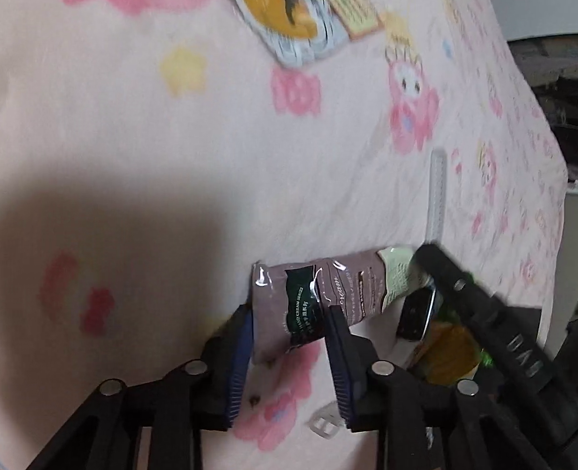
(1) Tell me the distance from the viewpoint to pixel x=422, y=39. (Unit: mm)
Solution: 180 mm
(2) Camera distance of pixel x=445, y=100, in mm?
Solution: 203 mm
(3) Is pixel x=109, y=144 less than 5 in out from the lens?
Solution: yes
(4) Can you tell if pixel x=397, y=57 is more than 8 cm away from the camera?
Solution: yes
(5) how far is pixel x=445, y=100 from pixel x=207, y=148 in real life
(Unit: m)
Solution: 0.216 m
